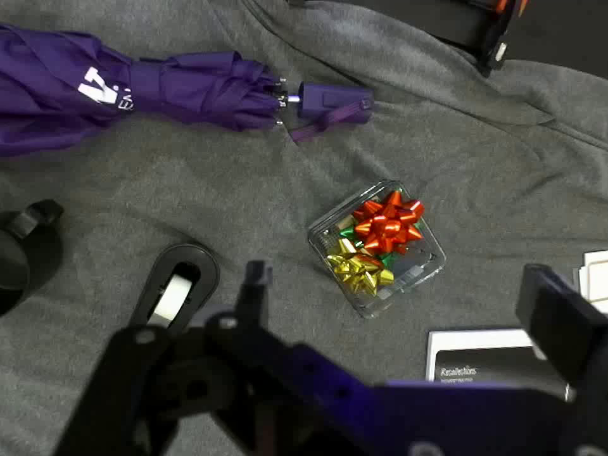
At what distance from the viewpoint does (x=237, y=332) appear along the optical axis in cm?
11.2

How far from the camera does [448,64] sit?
0.518m

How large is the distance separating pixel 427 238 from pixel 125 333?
46.5 centimetres

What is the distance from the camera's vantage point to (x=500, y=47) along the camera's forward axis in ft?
1.672

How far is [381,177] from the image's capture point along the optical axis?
1.742 feet

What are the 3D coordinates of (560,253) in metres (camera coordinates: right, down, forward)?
(0.324, 0.033, 0.582)

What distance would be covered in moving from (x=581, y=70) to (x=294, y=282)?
42.2 cm

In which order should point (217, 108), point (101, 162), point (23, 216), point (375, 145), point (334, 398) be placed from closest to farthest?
point (334, 398), point (23, 216), point (217, 108), point (101, 162), point (375, 145)

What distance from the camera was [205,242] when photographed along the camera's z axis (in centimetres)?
51.1

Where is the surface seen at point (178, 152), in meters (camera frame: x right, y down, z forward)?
(-0.133, -0.080, 0.495)

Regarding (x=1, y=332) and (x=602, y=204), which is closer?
(x=1, y=332)

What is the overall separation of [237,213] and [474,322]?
323mm

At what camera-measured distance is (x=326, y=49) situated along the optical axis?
49.8 cm

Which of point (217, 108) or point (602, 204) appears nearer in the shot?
point (217, 108)

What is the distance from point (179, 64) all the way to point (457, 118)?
310 millimetres

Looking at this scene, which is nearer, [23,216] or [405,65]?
[23,216]

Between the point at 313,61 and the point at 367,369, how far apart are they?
36.2 cm

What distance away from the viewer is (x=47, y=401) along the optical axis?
506 millimetres

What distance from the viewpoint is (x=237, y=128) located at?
0.482 metres

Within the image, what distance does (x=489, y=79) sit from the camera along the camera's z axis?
0.528 m

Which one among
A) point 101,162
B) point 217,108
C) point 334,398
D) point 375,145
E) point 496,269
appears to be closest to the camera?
point 334,398

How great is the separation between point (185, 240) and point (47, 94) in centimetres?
19.0

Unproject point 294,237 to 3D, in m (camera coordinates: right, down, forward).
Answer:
(-0.010, 0.010, 0.525)
